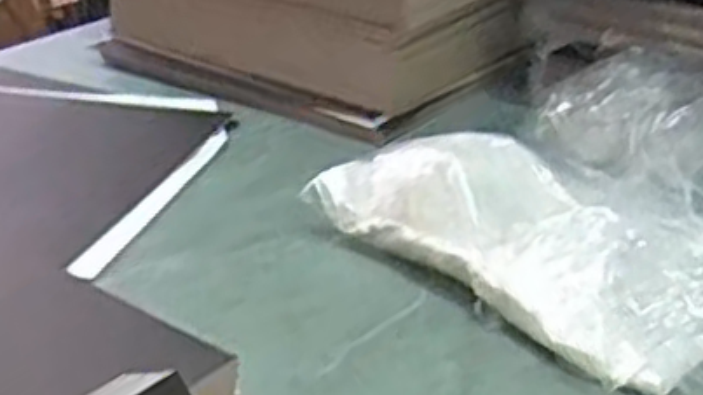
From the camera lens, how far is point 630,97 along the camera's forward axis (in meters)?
0.980

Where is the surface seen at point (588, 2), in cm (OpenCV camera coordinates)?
(27.2, -22.3, 121.9)

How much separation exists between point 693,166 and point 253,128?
0.585 meters

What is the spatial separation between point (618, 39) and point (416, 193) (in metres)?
0.392

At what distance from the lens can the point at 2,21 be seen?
9.063 feet

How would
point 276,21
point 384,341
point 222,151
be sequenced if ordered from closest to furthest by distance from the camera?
point 384,341, point 222,151, point 276,21

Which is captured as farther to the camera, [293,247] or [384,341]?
[293,247]

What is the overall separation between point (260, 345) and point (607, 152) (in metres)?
0.368

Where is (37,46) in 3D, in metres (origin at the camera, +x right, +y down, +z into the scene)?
(-0.460, -0.222, 1.621)

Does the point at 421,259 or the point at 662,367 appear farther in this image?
the point at 421,259

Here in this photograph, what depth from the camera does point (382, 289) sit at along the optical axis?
3.087 ft

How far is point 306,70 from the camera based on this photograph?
1354 mm

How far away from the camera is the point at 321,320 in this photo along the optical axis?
35.36 inches

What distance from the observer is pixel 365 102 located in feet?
4.187

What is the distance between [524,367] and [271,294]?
0.755 ft

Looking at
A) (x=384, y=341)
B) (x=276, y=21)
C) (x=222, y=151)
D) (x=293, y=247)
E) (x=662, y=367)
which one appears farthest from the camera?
(x=276, y=21)

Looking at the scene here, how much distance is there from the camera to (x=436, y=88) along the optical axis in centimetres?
123.4

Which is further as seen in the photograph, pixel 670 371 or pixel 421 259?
pixel 421 259

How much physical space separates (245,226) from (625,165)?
1.213 ft

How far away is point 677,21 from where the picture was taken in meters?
1.162

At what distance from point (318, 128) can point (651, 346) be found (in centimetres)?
58.9

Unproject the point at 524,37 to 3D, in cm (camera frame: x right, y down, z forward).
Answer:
(20.1, -18.6, 124.4)

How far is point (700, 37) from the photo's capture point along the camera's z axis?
1148 mm
